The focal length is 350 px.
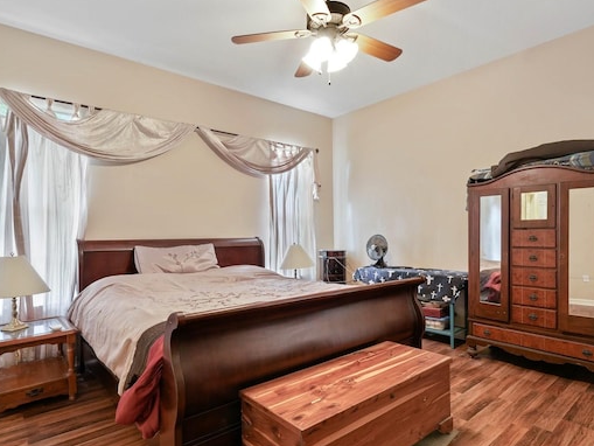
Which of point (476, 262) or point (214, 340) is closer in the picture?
point (214, 340)

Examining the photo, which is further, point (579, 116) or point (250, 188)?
point (250, 188)

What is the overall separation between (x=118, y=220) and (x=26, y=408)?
1.63 meters

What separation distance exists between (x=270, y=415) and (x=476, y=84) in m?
3.82

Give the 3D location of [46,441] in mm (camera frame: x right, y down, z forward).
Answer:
(-1420, 1238, 1895)

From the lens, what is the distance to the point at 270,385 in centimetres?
163

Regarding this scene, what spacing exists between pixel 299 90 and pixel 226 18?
1.53m

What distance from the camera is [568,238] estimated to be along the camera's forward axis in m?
2.75

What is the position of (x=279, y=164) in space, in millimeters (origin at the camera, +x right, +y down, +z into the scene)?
(-231, -739, 4483)

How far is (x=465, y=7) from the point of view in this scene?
2.78 meters

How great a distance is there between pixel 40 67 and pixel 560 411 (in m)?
4.63

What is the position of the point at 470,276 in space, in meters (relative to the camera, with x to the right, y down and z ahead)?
(1.59, 0.49, 3.30)

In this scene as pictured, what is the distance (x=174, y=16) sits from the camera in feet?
9.14

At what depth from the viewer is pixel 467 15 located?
114 inches

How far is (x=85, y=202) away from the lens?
120 inches

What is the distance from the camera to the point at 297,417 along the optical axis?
4.42 feet

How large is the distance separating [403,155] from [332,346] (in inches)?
122

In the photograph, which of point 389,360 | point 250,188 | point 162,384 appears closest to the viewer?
point 162,384

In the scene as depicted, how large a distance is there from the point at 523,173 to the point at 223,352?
2764mm

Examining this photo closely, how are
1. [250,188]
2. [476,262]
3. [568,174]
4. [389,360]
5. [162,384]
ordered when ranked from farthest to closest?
1. [250,188]
2. [476,262]
3. [568,174]
4. [389,360]
5. [162,384]

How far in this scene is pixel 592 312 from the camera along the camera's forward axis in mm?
2637

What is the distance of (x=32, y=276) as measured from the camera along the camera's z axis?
239 cm

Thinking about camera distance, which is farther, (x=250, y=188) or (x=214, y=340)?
(x=250, y=188)
